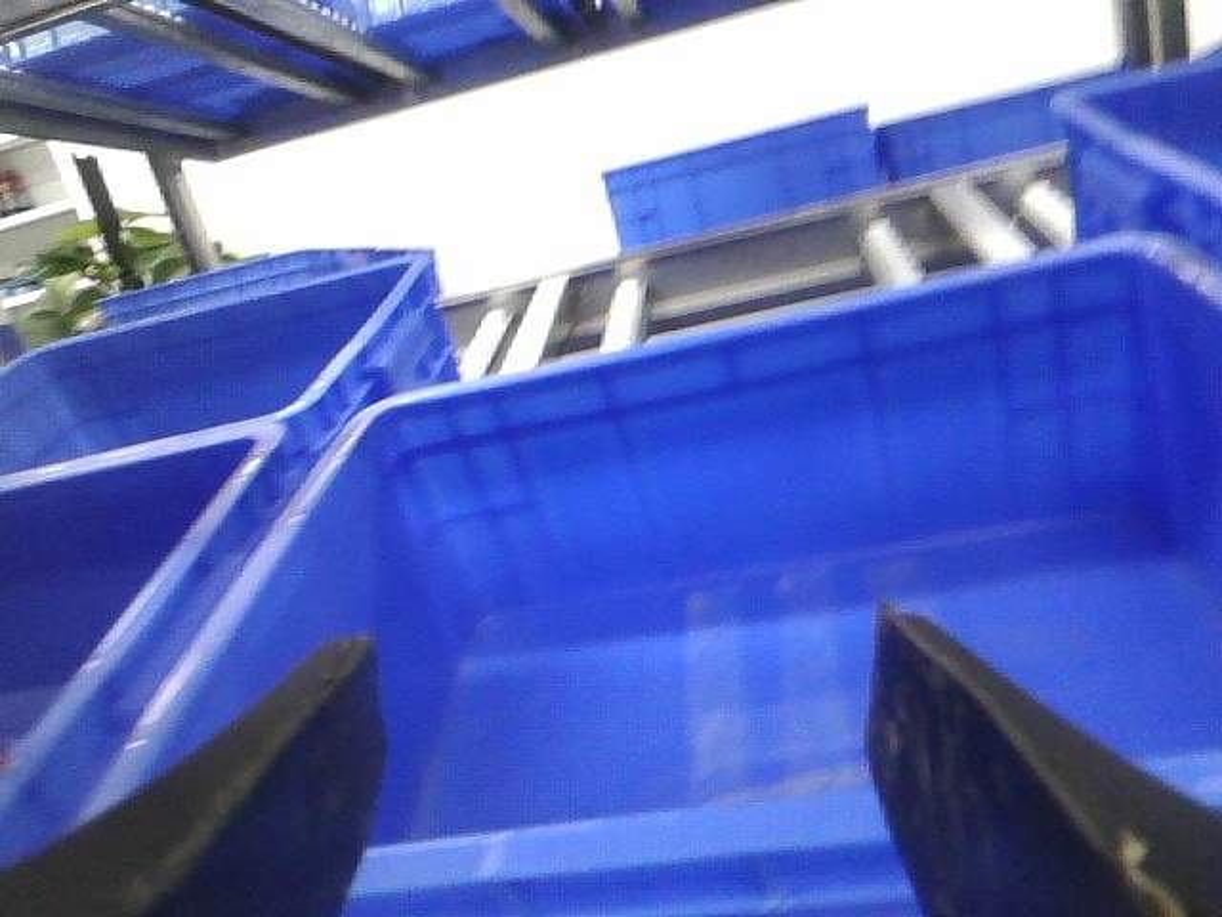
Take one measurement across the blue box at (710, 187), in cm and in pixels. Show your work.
True size ~ 41.4 cm
Opposite edges: (614, 212), (873, 146)
Size in pixels = sqrt((873 - 614)**2 + (212 - 146)**2) = 267 px
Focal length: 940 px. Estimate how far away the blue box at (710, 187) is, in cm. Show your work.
Distance from the camera = focal length * true size / size in pixels = 940 * 41.4 / 267 = 145.8 cm
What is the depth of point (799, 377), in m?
0.502
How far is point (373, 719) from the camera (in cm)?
11.5
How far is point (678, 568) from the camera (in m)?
0.572
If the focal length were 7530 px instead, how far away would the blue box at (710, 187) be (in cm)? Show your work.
Distance from the camera = focal length * true size / size in pixels = 7530 * 41.4 / 267 = 1167.6 cm
